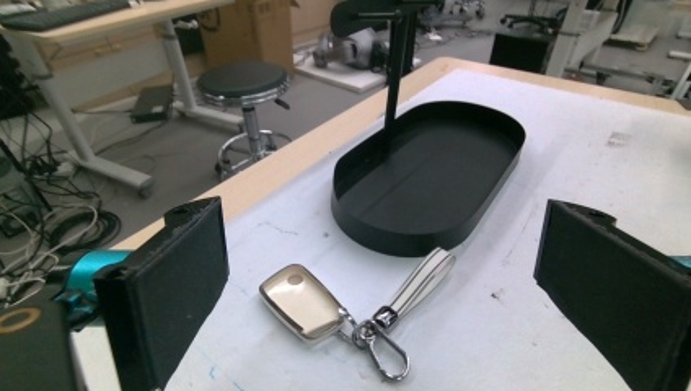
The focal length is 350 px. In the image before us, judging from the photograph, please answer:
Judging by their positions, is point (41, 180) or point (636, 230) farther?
point (41, 180)

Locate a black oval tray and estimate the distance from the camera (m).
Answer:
(383, 233), 0.302 m

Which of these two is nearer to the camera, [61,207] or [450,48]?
[61,207]

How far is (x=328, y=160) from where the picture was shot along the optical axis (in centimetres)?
44.4

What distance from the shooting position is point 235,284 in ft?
0.963

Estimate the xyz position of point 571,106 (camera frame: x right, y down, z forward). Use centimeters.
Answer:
(36.3, -14.0, 55.9)

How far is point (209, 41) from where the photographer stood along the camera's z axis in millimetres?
2239

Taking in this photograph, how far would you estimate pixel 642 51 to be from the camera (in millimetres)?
2740

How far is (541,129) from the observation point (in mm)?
500

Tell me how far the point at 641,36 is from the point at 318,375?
12.623 ft

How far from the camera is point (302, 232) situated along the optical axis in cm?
34.2

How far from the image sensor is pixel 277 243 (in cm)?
33.1

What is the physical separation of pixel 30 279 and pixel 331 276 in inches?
49.35

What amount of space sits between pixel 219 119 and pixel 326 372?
1836mm

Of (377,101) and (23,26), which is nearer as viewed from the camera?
(377,101)

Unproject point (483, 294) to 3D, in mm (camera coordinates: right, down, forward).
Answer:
(112, 80, 282)

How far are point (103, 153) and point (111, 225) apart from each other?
23.44 inches

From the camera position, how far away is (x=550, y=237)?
0.093m

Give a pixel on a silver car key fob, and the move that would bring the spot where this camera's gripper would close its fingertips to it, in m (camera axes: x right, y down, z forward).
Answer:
(300, 300), offset (-0.044, 0.075, 0.158)
